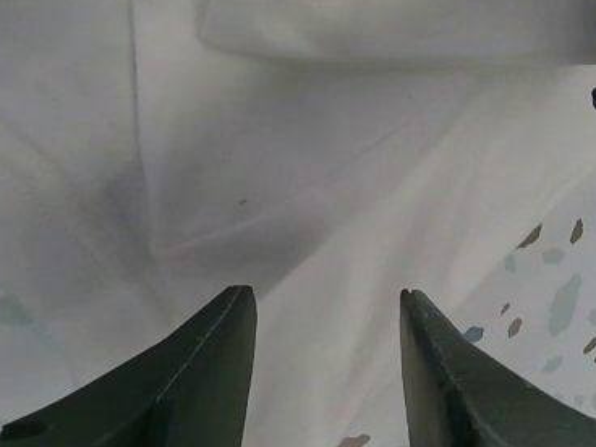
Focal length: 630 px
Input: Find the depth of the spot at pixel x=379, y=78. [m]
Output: Somewhere near 0.171 meters.
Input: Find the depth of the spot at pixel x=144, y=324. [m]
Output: Somewhere near 0.173 meters.
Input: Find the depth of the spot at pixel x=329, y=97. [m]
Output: Somewhere near 0.167 meters.
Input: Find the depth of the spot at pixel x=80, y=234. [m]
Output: Somewhere near 0.156 meters.
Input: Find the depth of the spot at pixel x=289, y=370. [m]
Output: Somewhere near 0.200 meters.
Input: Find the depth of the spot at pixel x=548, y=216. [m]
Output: Somewhere near 0.222 meters.
